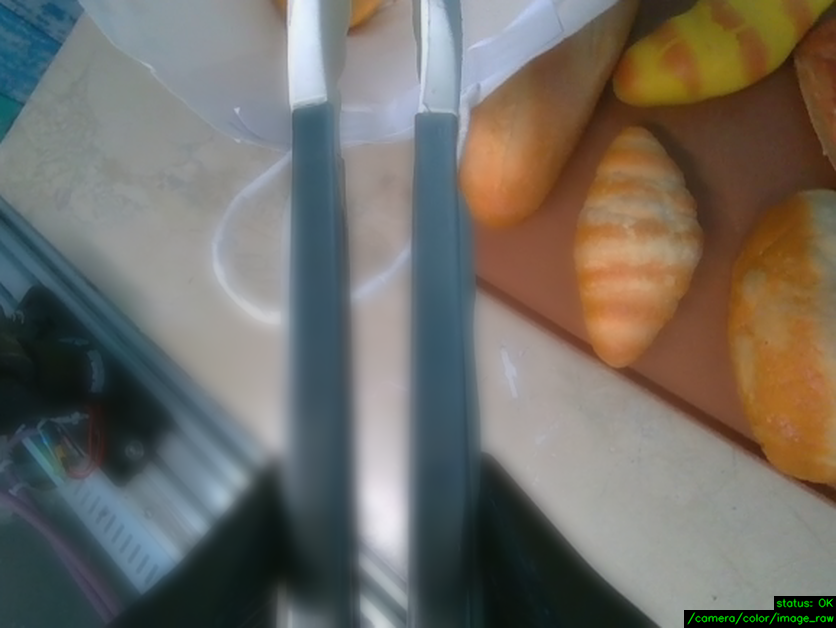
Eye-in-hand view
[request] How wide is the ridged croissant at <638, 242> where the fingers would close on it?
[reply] 2.6 inches
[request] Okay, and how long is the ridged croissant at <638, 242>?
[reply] 4.7 inches
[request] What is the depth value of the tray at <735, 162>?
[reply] 13.3 inches
